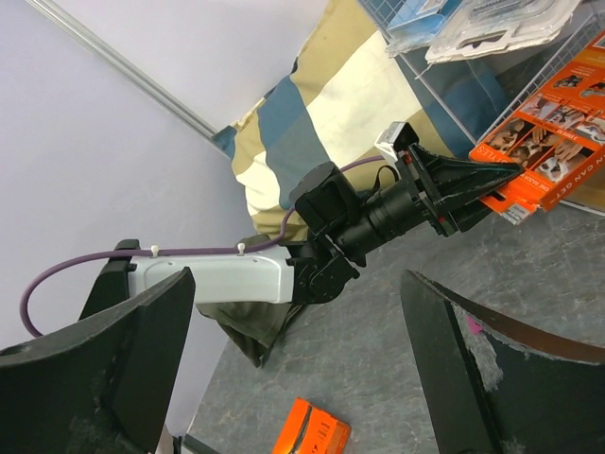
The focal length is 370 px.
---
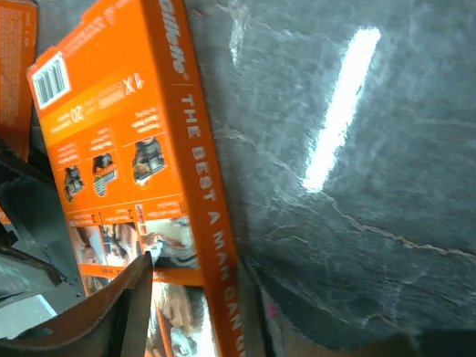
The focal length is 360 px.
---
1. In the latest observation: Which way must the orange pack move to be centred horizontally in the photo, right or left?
right
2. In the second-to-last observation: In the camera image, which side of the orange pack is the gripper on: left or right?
left
